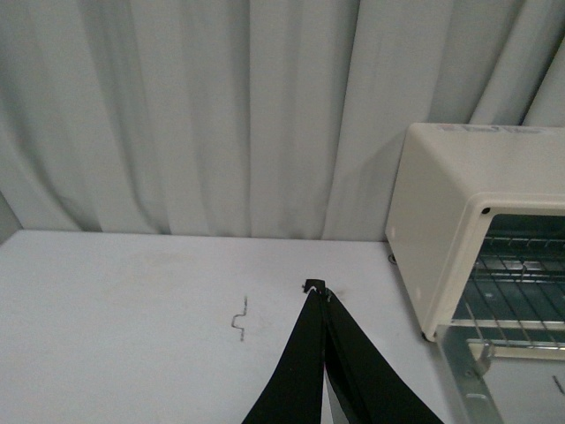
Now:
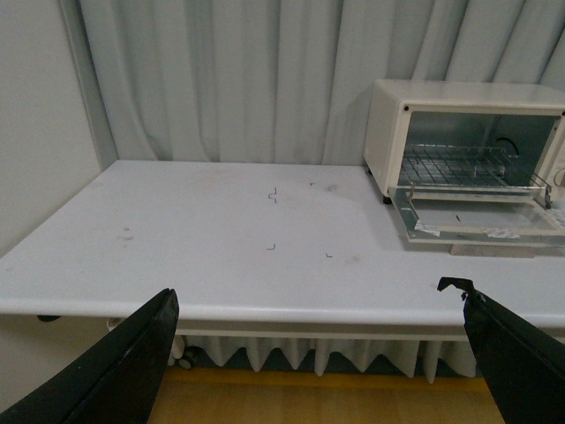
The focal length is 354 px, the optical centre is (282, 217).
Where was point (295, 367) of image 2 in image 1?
hidden
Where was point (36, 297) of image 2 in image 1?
out of view
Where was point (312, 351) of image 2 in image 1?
hidden
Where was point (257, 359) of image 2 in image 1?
hidden
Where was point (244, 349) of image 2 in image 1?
hidden
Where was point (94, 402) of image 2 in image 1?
on the gripper
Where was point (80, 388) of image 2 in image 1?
on the gripper
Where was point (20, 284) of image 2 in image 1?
out of view
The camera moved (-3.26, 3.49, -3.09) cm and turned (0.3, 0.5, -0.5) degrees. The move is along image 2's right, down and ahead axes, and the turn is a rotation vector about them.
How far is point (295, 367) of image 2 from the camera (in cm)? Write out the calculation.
Same point in image 1: hidden, so can't triangulate
Depth by eye ≈ 94.1 cm
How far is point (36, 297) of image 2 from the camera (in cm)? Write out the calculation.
Same point in image 1: out of view, so can't triangulate
Depth by eye ≈ 45.0 cm
